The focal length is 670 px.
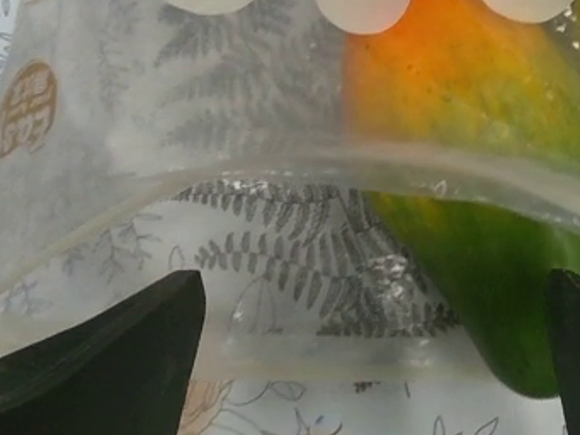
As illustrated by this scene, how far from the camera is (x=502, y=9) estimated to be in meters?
0.146

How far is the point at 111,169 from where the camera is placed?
218mm

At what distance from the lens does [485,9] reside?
0.481 feet

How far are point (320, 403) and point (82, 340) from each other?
11.8cm

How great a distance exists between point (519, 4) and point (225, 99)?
0.101 m

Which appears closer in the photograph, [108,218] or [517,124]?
[517,124]

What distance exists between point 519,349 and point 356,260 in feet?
0.202

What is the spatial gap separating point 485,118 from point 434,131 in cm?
1.2

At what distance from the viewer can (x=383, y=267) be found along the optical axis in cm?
20.8

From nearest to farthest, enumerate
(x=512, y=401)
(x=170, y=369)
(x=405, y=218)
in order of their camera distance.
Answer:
(x=170, y=369)
(x=405, y=218)
(x=512, y=401)

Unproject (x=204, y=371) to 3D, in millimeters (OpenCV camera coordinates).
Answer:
(-26, 48, 214)

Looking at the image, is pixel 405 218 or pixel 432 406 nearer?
pixel 405 218

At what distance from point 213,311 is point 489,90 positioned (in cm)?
11.2

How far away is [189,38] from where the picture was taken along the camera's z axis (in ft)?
0.712

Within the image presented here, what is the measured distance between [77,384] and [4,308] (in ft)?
0.463

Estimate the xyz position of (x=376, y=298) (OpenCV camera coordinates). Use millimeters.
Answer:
(27, 25, 207)

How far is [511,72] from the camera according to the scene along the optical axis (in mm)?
145

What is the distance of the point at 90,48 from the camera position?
219 millimetres

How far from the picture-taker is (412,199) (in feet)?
0.521

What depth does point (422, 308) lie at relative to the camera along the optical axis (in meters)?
0.206

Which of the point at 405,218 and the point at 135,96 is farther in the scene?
the point at 135,96

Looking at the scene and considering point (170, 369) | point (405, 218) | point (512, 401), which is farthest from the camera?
point (512, 401)

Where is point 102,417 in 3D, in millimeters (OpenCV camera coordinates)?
(-27, 29, 103)
